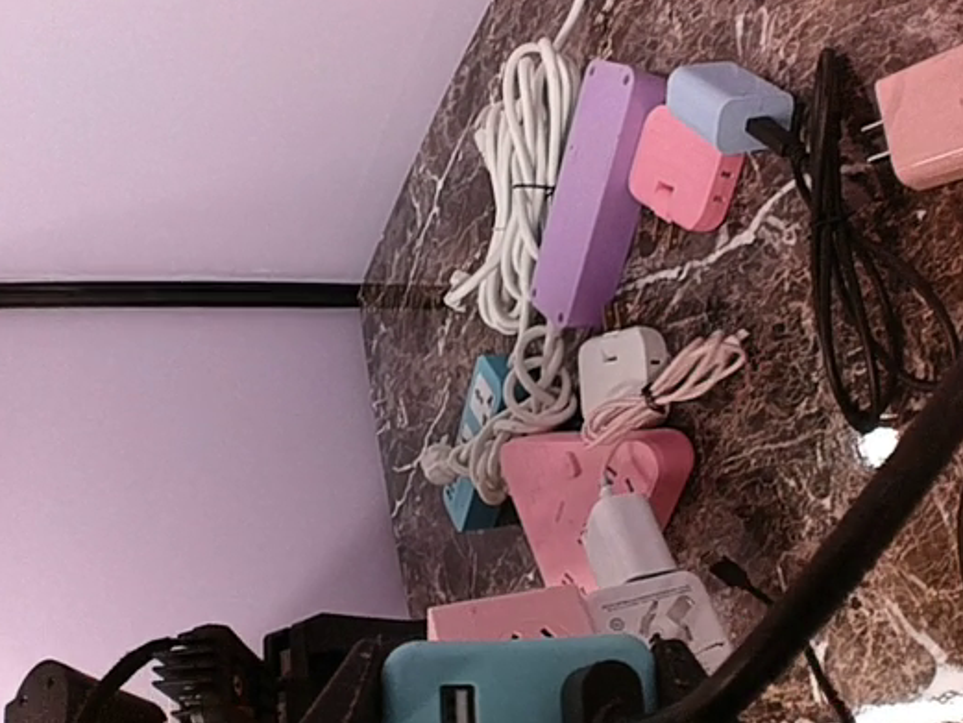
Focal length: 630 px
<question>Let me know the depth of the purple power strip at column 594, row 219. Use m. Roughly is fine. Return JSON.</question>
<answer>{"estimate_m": 0.35}</answer>
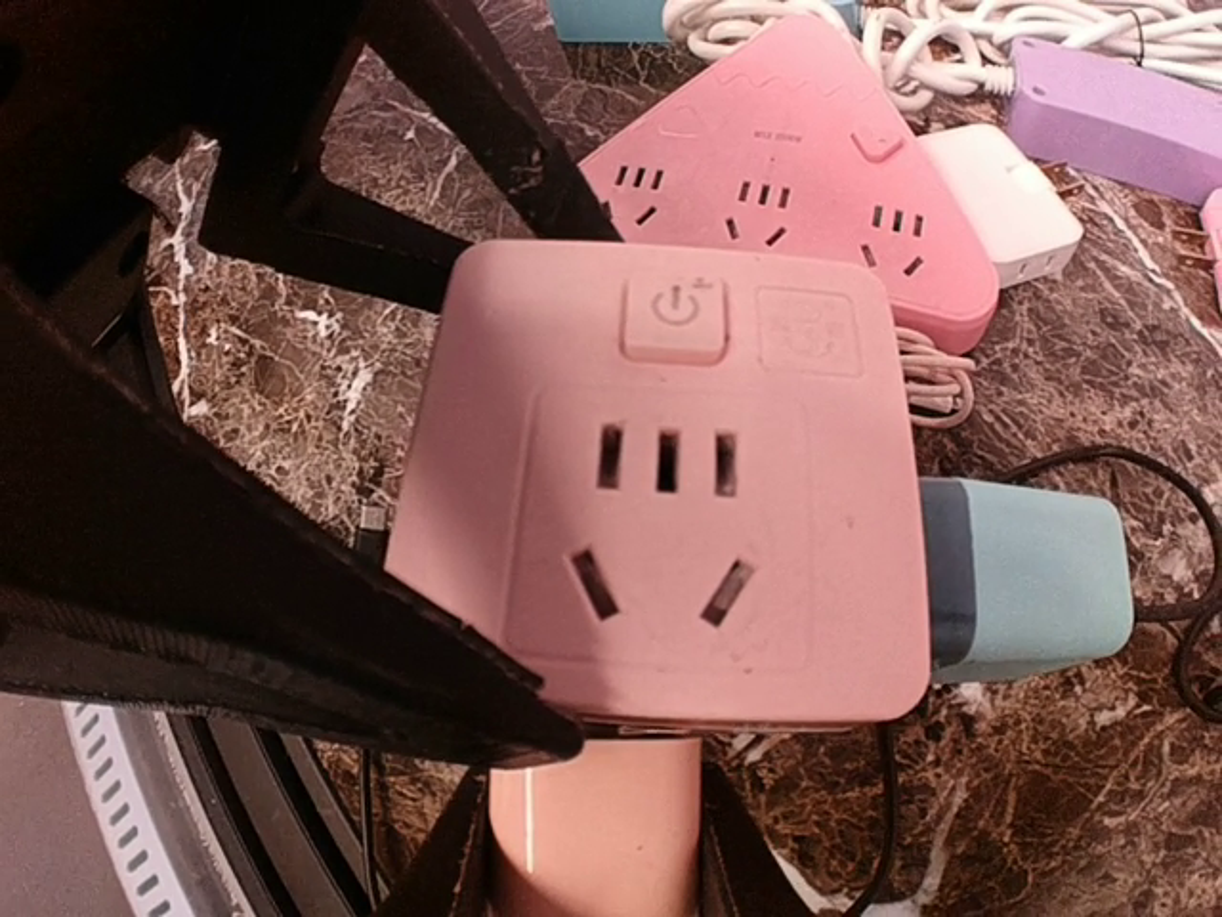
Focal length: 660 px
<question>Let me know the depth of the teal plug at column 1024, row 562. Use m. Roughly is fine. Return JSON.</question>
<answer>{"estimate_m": 0.08}</answer>
